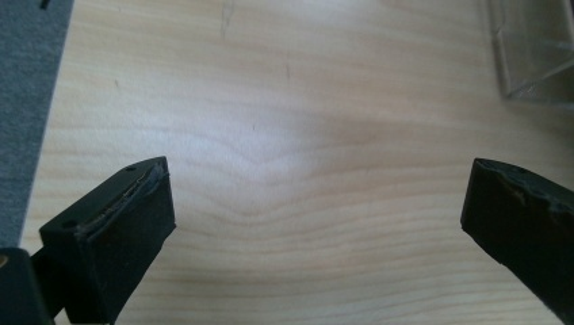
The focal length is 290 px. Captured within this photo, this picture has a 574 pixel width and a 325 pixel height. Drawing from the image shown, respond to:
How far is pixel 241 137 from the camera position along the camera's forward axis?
0.143 meters

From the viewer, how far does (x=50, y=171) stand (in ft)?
0.406

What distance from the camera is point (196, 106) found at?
0.142 m

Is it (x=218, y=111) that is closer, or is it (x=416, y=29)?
(x=218, y=111)

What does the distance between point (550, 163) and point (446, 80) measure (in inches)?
3.20

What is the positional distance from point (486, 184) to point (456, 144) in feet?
0.316

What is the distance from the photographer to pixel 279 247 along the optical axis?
136 millimetres

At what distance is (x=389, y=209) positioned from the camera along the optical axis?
0.492 ft

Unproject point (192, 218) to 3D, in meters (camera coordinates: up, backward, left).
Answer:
(-0.025, -0.131, 0.042)

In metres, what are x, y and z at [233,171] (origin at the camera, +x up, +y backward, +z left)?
(-0.004, -0.139, 0.025)

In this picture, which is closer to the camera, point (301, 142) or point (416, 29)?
point (301, 142)

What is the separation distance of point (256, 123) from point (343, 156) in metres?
0.047

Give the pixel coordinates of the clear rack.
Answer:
[535, 56]

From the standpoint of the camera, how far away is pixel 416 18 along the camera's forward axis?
0.181m

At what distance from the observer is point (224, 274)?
0.422 ft

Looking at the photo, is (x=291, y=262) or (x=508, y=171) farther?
(x=291, y=262)

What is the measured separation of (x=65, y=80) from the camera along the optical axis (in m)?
0.133
